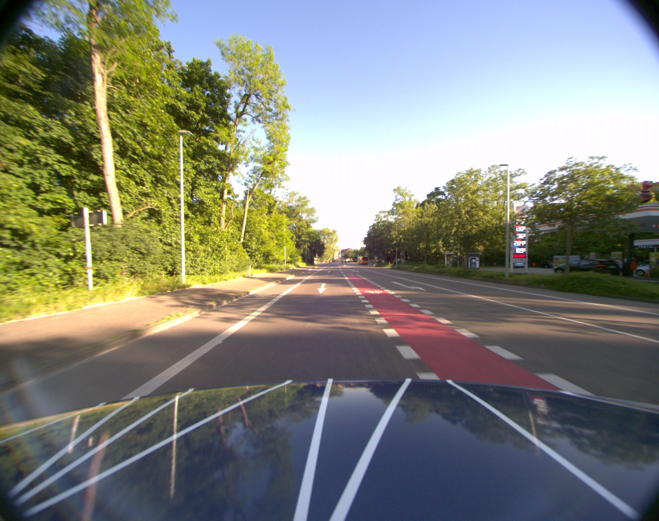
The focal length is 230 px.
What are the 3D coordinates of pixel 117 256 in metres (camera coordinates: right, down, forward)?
(-8.95, -0.29, 9.72)

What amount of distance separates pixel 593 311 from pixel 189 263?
18889 mm

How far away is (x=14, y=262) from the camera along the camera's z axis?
7.21 m

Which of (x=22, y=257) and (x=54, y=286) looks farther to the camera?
(x=54, y=286)

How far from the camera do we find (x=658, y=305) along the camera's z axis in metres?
8.65

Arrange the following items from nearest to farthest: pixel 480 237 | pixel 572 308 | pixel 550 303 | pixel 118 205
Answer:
1. pixel 572 308
2. pixel 550 303
3. pixel 118 205
4. pixel 480 237

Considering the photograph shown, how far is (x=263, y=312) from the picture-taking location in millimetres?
7868

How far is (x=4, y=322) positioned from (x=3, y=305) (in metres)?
0.85

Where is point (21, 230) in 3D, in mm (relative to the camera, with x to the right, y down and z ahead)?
(-9114, -968, 6832)

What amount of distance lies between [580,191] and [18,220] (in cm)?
2198

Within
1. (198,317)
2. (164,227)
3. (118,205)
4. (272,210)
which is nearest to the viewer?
(198,317)

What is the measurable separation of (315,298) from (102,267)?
891cm

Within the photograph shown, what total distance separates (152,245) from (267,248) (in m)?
19.7

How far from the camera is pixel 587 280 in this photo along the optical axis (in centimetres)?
1157

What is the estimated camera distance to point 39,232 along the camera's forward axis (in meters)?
7.36

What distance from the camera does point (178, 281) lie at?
12.9 m

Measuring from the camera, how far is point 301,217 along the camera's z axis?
66.1 metres

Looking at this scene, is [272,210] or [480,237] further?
[272,210]

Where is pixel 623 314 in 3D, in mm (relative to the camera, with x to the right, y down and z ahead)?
(8946, 1575, 7065)

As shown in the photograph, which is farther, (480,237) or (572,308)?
(480,237)

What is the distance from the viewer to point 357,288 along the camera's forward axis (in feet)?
45.2

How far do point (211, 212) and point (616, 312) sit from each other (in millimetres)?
22792

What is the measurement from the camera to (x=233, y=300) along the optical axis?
10006 millimetres
